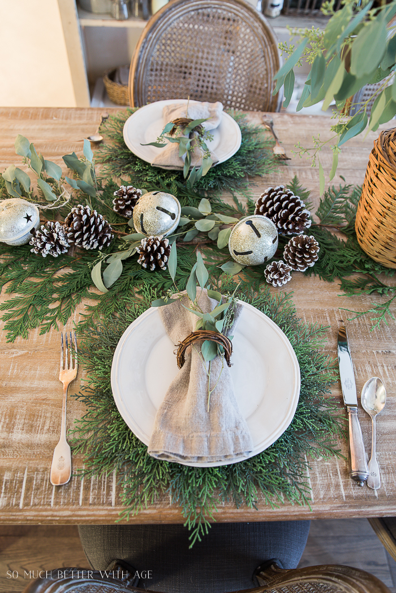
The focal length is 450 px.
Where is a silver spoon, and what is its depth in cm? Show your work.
Location: (373, 408)
Edge pixels: (373, 376), (374, 489)
Size in pixels = sqrt((374 - 373)**2 + (489 - 376)**2) = 113 px
Physical size ~ 17.1 cm
Distance from the camera = focal length * physical size / size in pixels = 450 * 17.1 / 113 = 68.1 cm
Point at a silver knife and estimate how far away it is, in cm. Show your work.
Location: (351, 408)
Edge pixels: (340, 325), (361, 484)
Size in pixels = sqrt((361 - 340)**2 + (484 - 325)**2) = 160 px
Physical size ~ 23.9 cm
Distance from the camera = focal length * physical size / size in pixels = 450 * 23.9 / 160 = 67.2 cm
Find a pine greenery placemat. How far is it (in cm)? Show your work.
Location: (217, 481)
Edge pixels: (74, 434), (343, 422)
Size in pixels = sqrt((343 - 74)**2 + (434 - 422)**2) = 269 px
Physical size ~ 37.6 cm
Distance from the camera = focal length * physical size / size in pixels = 450 * 37.6 / 269 = 62.9 cm
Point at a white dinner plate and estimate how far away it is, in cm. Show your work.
Location: (248, 374)
Edge pixels: (112, 370), (298, 381)
Size in pixels = sqrt((298 - 112)**2 + (381 - 370)**2) = 186 px
Physical size ~ 27.6 cm
Distance from the camera = focal length * physical size / size in pixels = 450 * 27.6 / 186 = 66.8 cm
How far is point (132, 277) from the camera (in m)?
0.78
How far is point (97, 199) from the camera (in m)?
0.88
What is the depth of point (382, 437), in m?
0.66
